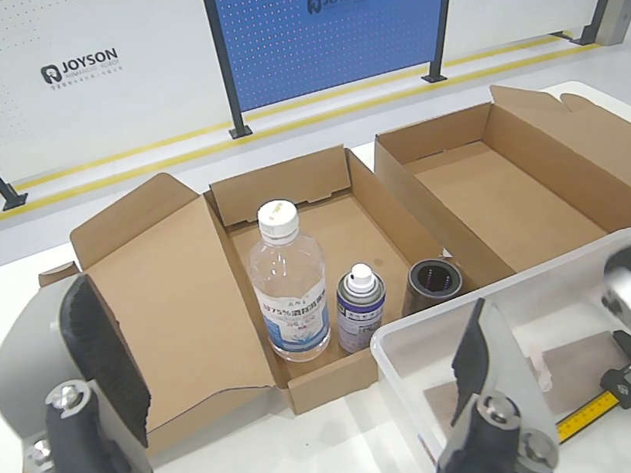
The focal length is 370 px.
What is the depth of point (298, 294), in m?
0.313
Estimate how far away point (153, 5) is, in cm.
184.9
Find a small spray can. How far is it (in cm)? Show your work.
Location: (361, 294)
Endpoints: (337, 308), (382, 308)
Size in the image = 382 - 337 = 45 px
Actual size: about 4.0 cm
Depth = focal length * actual size / size in the image = 370 * 4.0 / 45 = 32.9 cm
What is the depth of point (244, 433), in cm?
36.0
